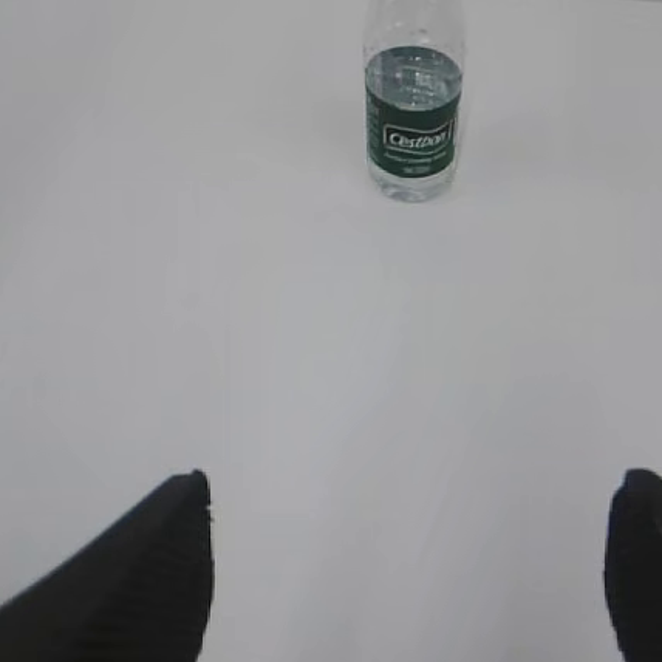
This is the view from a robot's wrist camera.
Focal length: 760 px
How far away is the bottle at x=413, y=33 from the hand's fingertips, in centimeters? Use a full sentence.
The bottle at x=413, y=33 is located 34.4 centimeters from the end effector's fingertips.
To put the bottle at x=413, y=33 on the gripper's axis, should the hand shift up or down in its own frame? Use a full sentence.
In the end effector's frame, the vertical direction toward the bottle at x=413, y=33 is up.
